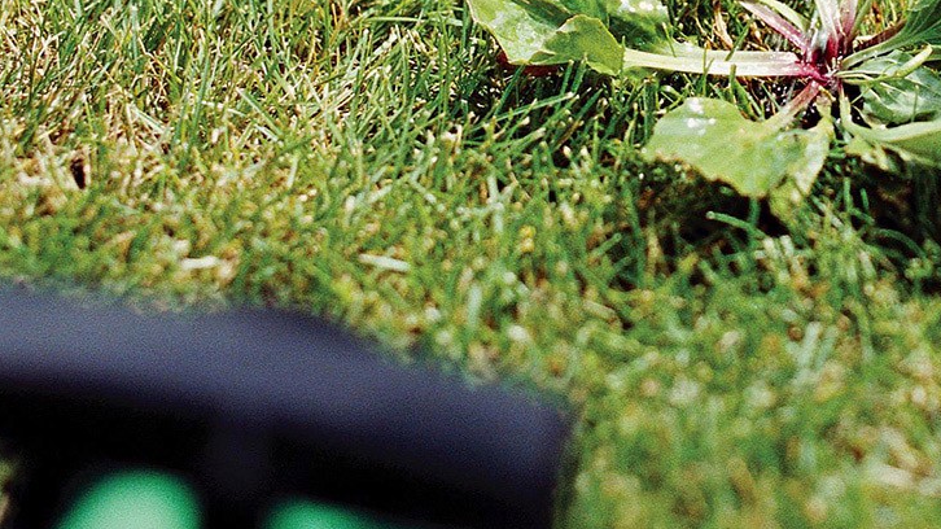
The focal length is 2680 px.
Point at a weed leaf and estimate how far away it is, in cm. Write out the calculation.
Position in the image: (742, 149)
Opposite edges: (656, 126), (821, 167)
Size in pixels = √((821 − 656)² + (167 − 126)²) = 170 px
True size ≈ 6.0 cm
Distance = focal length × true size / size in pixels = 2680 × 6.0 / 170 = 94.6 cm
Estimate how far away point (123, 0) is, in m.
1.042
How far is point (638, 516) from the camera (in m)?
0.895
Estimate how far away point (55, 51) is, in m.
1.026
